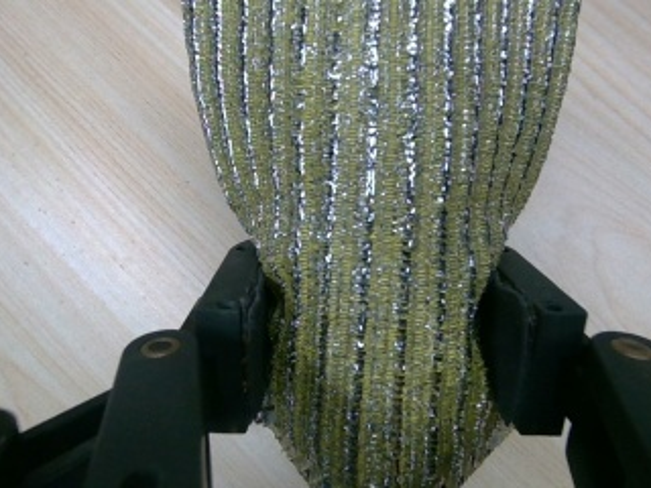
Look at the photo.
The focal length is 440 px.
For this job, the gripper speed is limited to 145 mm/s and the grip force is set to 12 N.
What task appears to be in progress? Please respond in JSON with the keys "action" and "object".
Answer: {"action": "grasping", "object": "yellow-green textured item with silver stripes"}
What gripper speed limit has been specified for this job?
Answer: The specified gripper speed limit is 145 mm/s.
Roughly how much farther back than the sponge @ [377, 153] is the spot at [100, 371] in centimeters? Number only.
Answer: 9.5
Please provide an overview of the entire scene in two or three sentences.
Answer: Two black gripper fingers enter from the lower left and lower right and squeeze a ribbed, yellow-green item with glittering silver stripes. The item narrows where the fingers press against it and extends beyond the top of the view. Behind it is a pale surface with a wood-grain pattern.
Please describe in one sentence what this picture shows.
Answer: The picture shows a yellow-green object with shiny silver stripes held between two black gripper fingers above a light wood-grain surface.
